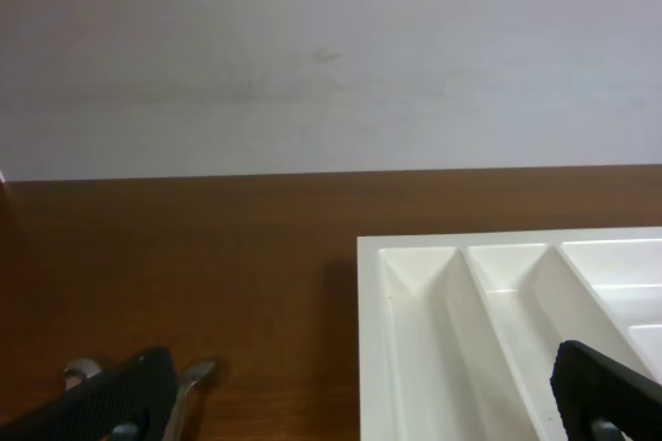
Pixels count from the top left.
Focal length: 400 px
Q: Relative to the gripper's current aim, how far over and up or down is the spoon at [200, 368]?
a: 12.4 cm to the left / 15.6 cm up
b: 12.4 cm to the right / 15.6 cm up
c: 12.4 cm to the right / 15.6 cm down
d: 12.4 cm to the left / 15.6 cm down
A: d: 12.4 cm to the left / 15.6 cm down
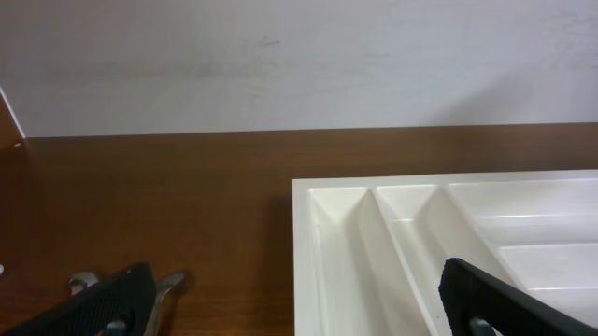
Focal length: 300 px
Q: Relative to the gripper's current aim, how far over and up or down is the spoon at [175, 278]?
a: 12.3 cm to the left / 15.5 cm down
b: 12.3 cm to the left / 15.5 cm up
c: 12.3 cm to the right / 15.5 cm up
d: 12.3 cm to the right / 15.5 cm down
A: a: 12.3 cm to the left / 15.5 cm down
